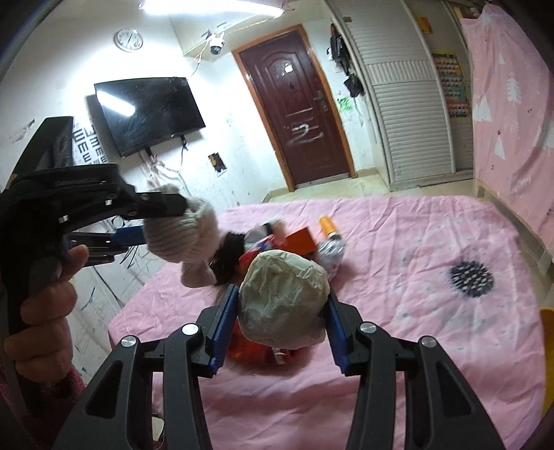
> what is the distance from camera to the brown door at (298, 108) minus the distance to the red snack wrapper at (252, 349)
The additional distance from the camera to the brown door at (298, 108), beyond the red snack wrapper at (252, 349), is 199.7 centimetres.
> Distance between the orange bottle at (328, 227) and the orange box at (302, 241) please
The distance from the orange bottle at (328, 227) to the orange box at (302, 241) is 9.4 centimetres.
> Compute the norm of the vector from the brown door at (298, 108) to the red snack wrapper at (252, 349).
Measured in 3D, the distance from the brown door at (298, 108) to the red snack wrapper at (252, 349) is 256.8 centimetres.
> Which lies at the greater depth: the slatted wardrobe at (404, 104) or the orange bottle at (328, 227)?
Of the pair the slatted wardrobe at (404, 104) and the orange bottle at (328, 227), the one farther out is the slatted wardrobe.
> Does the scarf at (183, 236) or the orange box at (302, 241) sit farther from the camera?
Between the scarf at (183, 236) and the orange box at (302, 241), the object deeper in the scene is the orange box.
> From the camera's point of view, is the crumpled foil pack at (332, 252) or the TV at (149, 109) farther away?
For the TV at (149, 109) versus the crumpled foil pack at (332, 252), the deeper object is the TV.
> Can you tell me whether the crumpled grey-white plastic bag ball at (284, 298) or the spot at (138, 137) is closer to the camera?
Of the crumpled grey-white plastic bag ball at (284, 298) and the spot at (138, 137), the one in front from the camera's view is the crumpled grey-white plastic bag ball at (284, 298).
